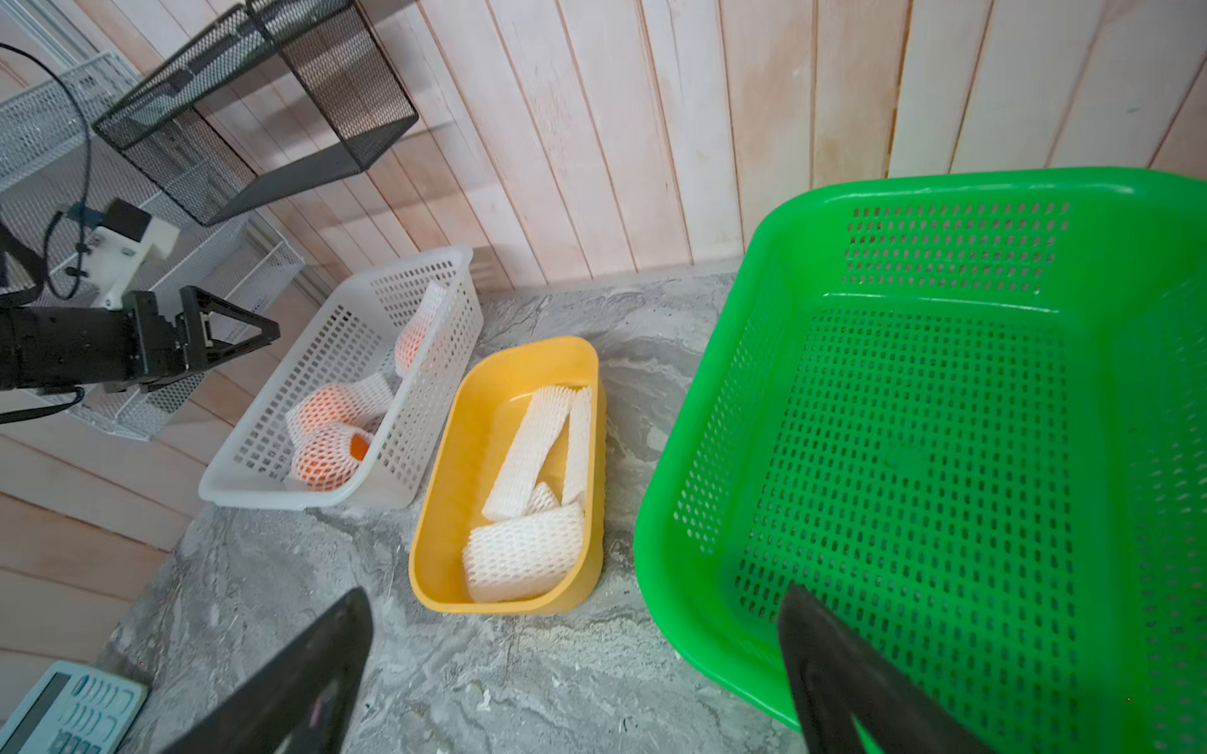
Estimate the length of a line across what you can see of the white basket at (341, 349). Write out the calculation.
Physical span ≈ 34.8 cm
Edge pixels: (291, 509), (472, 252)
Apparent span = √((472 - 291)² + (509 - 252)²) = 314 px
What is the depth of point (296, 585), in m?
0.480
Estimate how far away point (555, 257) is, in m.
0.624
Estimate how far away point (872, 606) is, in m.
0.270
